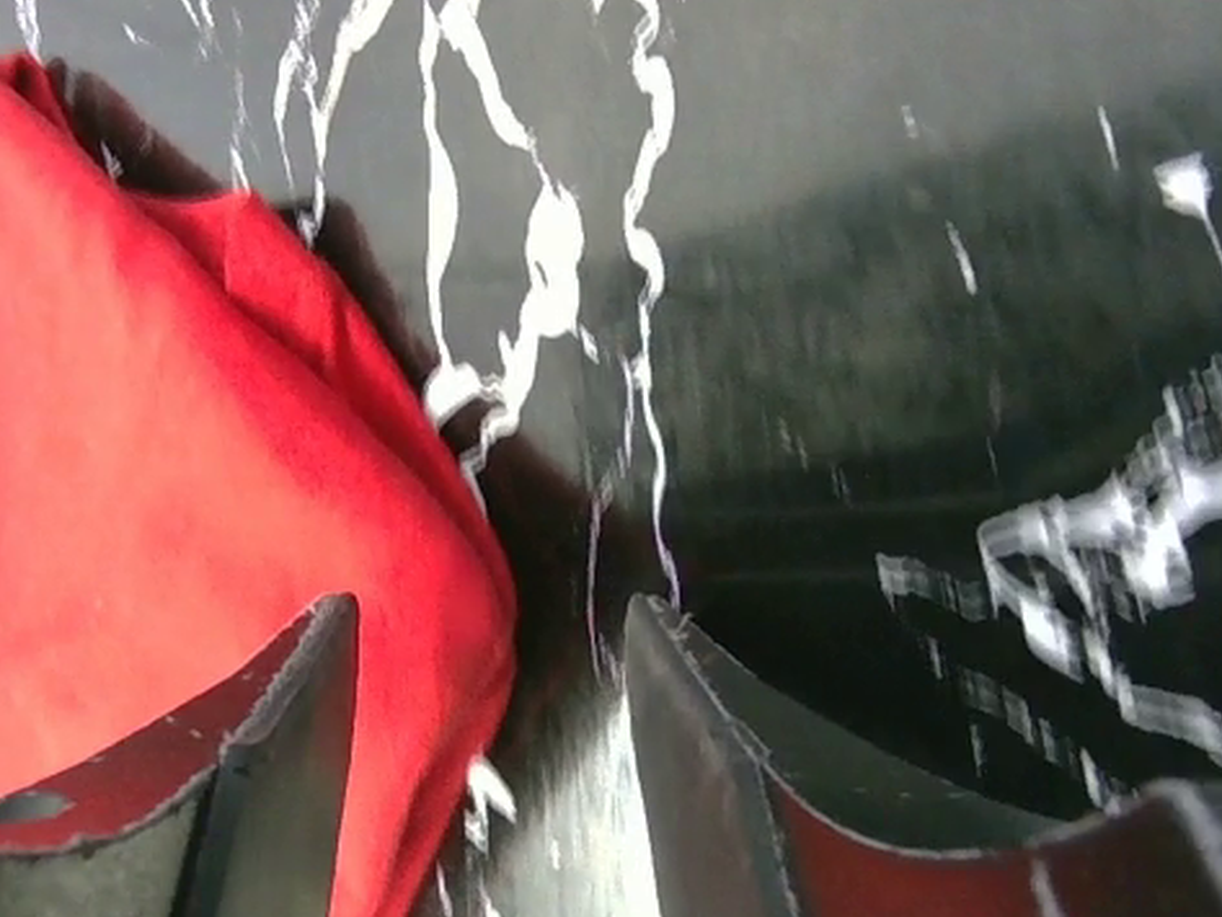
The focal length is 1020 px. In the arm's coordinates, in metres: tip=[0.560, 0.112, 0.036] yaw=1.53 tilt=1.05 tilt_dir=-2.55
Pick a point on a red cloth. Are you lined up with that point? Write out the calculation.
Red cloth: pixel (166, 445)
Going straight down, the gripper lands at: (581, 600)
Error right in the image ≈ -0.093 m
Error up in the image ≈ 0.023 m
Image right, in the arm's axes = (cos(yaw), sin(yaw)) = (cos(1.53), sin(1.53)) = (0.041, 0.999)
Image up, in the arm's axes = (-sin(yaw), cos(yaw)) = (-0.999, 0.041)
Move = error right × image right + error up × image up = -0.093 × (0.041, 0.999) + 0.023 × (-0.999, 0.041) = (-0.027, -0.092) m
Goal = tip + move = (0.560, 0.112) + (-0.027, -0.092) = (0.533, 0.020) m
Length of the move = √((-0.027)² + (-0.092)²) = 0.096 m
Lined up (within 0.02 m)? 0.096 ≥ 0.02, so no
